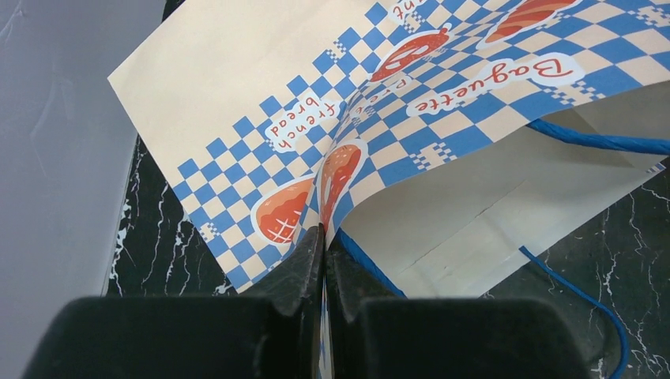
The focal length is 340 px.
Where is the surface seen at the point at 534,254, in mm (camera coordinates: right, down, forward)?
(172, 52, 283)

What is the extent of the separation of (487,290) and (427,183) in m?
0.105

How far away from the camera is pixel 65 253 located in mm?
410

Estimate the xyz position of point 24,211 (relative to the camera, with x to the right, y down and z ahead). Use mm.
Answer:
(-330, 20, 366)

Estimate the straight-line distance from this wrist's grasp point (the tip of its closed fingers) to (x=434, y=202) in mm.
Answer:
189

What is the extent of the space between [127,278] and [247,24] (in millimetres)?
327

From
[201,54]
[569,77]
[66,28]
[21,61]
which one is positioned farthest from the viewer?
[66,28]

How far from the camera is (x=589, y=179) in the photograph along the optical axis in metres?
0.282

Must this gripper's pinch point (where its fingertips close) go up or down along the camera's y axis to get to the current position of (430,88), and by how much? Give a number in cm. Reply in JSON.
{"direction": "up", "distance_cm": 6.5}

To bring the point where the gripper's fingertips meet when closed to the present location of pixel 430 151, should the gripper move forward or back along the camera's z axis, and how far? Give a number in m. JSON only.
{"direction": "back", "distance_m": 0.022}

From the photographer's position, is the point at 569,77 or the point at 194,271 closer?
the point at 569,77

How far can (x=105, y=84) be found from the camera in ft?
1.430

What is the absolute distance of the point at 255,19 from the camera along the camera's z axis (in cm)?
26.2

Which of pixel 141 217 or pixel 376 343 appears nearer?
pixel 376 343

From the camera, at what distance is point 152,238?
40.6cm

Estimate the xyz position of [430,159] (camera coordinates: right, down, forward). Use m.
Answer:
(0.037, -0.012, 0.125)

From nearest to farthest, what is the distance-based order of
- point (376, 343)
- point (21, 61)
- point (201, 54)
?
point (376, 343)
point (201, 54)
point (21, 61)

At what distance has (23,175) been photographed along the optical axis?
0.362 meters

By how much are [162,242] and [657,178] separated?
482mm

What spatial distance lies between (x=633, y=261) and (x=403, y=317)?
331 mm

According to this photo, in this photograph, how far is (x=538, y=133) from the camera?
296mm

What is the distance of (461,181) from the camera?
12.11 inches

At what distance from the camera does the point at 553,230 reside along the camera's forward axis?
0.283 m

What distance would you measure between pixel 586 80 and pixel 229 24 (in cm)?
24.1

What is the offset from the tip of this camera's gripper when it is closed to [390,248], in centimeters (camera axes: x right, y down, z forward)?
(5.9, 3.2, 16.5)

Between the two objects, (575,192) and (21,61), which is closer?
(575,192)

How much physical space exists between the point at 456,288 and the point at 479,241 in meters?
0.046
